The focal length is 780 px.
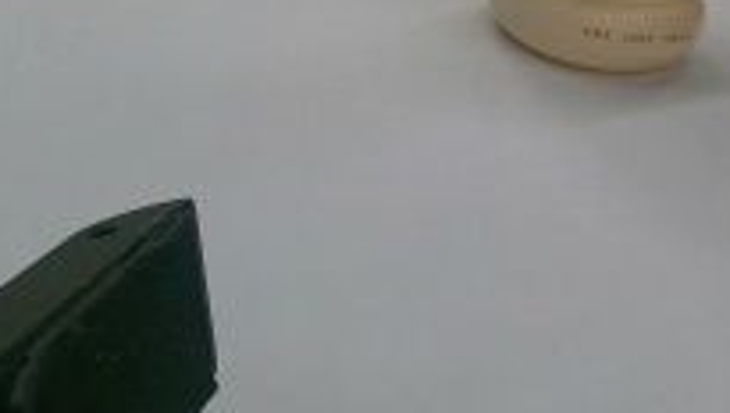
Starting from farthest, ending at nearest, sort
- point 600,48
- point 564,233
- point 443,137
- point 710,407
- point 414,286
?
1. point 600,48
2. point 443,137
3. point 564,233
4. point 414,286
5. point 710,407

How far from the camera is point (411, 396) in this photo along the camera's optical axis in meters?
0.188

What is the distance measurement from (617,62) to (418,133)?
0.103m

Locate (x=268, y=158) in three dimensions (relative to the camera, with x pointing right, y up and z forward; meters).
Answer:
(-0.030, 0.016, 0.268)

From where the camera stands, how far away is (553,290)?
0.220m

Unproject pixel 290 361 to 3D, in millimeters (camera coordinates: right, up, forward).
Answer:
(-17, -38, 197)

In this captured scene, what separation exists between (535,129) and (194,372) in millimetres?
224

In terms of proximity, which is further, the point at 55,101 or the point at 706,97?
the point at 706,97

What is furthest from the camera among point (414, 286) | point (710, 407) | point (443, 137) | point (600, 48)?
point (600, 48)

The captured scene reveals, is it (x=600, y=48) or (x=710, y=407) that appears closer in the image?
(x=710, y=407)

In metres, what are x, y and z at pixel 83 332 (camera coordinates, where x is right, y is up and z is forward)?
(-0.024, -0.011, 0.074)

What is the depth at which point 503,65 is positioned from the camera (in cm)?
33.4

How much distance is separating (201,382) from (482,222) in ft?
0.530

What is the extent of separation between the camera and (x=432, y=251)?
232 mm

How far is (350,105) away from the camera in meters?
0.301

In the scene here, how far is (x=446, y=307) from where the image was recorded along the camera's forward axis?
0.213 meters

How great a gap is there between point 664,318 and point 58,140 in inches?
7.82

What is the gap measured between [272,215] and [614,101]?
0.516 feet

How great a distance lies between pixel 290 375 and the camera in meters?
0.193

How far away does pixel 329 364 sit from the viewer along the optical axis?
0.196 metres

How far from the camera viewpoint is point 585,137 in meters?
0.290

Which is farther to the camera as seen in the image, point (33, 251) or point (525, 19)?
point (525, 19)

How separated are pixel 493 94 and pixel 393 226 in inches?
3.92
